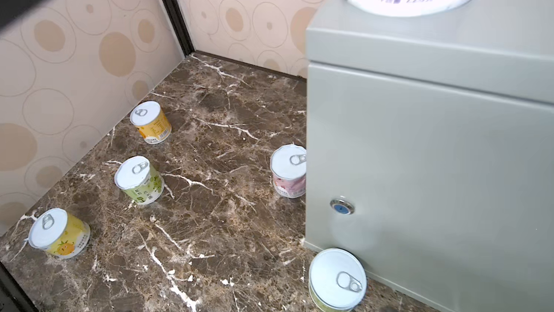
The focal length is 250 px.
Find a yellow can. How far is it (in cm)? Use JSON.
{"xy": [59, 234], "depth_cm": 45.5}
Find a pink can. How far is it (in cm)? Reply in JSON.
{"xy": [288, 171], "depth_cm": 44.3}
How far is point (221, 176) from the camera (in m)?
0.54
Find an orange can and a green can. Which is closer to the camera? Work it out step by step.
Orange can: at (151, 122), depth ~ 57.7 cm
Green can: at (138, 179), depth ~ 49.1 cm
Compare the depths: 49.1 < 57.7
Answer: green can
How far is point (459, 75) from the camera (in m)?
0.12
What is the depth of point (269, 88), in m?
0.66
